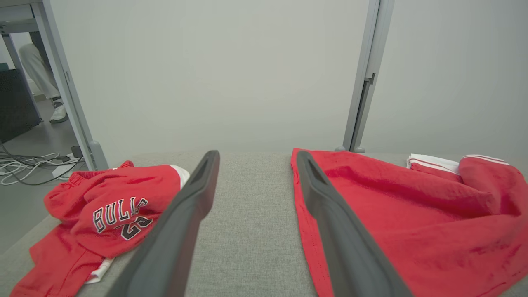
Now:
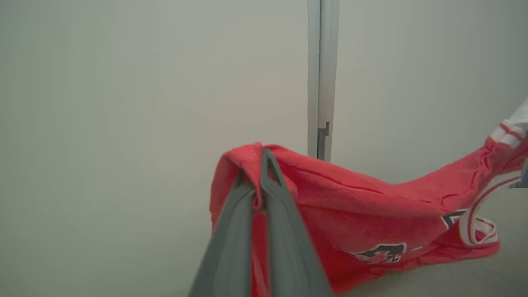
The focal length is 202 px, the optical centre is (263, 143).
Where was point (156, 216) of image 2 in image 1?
[242, 110]
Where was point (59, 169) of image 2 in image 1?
[201, 70]
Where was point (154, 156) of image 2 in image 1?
[249, 71]
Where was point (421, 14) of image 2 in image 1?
out of view
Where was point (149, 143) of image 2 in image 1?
[248, 63]
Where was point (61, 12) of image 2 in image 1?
out of view
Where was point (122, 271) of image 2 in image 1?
[217, 142]
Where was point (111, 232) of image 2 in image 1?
[217, 115]
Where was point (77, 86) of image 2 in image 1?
[219, 23]
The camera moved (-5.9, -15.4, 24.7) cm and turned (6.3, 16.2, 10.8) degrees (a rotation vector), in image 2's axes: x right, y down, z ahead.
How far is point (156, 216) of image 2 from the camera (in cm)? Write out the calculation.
Match in image 1: (242, 110)
Lens distortion: small
Corrected for the turn = (242, 110) rotated by (-6.3, -16.2, -10.8) degrees = (177, 141)
Parallax in y = 141 − 216 = -75 px
Pixels from centre = 141 − 143 = -2 px
Depth = (focal length × move down − pixels from centre × move ahead) ÷ parallax = (202 × (-15.4) − (-2) × 24.7) ÷ (-75) = (-3110.8 − (-49.4)) ÷ (-75) = -3061.4 ÷ (-75) = 40.8 cm
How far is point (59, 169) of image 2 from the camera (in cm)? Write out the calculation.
Match in image 1: (201, 70)
Lens distortion: too large to triangulate
Estimated depth ≈ 33.3 cm
